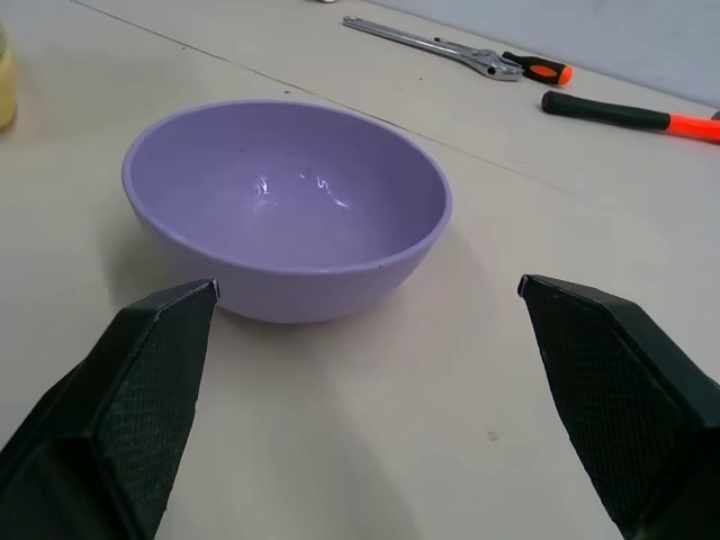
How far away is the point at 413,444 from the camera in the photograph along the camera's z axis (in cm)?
15.2

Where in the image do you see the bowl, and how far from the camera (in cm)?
(287, 204), 23.6 cm

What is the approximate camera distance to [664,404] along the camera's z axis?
60 mm

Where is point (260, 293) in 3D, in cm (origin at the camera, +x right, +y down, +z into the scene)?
(-3.1, 0.8, 14.6)

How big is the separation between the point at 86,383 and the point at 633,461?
0.080 meters

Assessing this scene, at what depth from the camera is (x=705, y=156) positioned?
0.404 metres

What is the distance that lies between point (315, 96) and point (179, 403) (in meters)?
0.339

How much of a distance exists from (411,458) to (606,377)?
0.092 m

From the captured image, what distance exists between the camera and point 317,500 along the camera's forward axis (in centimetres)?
13.3

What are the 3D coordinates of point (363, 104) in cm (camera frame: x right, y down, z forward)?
(0.9, -14.0, 37.6)

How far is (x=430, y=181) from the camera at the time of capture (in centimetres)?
20.3

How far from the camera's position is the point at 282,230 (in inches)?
8.81

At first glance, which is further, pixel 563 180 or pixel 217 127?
pixel 563 180

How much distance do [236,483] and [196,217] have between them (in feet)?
0.401

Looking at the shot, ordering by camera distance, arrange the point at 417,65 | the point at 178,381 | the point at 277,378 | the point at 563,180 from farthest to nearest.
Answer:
the point at 417,65, the point at 563,180, the point at 277,378, the point at 178,381

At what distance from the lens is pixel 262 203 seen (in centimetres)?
23.2

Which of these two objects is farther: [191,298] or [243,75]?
[243,75]

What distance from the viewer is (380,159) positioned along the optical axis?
229 mm
